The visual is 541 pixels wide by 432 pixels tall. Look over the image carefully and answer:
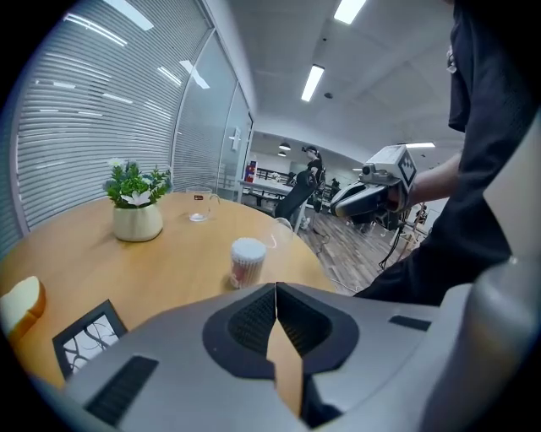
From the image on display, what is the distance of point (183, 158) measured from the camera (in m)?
1.065

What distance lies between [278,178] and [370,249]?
93.30 inches

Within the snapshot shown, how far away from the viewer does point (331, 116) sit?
285.9cm

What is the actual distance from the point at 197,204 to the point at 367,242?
3.346 metres

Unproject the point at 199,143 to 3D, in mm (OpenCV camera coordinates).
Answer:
(-850, -856, 1236)

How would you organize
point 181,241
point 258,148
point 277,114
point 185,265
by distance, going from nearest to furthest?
point 185,265
point 181,241
point 277,114
point 258,148

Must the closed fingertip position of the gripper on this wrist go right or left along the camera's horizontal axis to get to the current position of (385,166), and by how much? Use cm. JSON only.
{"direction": "right", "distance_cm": 20.2}

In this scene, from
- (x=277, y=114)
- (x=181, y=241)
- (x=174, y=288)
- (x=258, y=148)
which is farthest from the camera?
(x=258, y=148)

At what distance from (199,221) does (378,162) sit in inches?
19.44

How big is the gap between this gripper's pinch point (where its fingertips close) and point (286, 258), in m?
0.199

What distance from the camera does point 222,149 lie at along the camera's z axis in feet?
6.228

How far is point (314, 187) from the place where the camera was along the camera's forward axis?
44.49 inches

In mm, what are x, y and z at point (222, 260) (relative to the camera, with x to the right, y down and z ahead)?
(-104, 92, 248)

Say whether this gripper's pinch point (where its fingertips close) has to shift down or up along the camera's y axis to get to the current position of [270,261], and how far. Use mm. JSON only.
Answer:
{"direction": "down", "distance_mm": 49}

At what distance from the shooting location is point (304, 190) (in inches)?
47.75

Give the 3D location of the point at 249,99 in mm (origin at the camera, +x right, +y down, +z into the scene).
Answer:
(-501, -2603, 2197)

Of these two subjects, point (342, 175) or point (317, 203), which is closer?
point (317, 203)

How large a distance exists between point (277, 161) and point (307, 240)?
9.509 feet

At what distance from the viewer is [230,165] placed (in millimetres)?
2430

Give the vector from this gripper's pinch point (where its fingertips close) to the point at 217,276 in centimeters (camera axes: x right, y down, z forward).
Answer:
(-10.6, 5.4, 9.6)

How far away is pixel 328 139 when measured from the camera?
3.232 m

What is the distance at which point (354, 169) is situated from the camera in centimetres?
380.3

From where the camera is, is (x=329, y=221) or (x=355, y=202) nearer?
(x=355, y=202)

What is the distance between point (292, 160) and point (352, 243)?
9.844 ft

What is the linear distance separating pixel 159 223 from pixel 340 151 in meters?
4.349

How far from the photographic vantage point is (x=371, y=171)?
0.686 feet
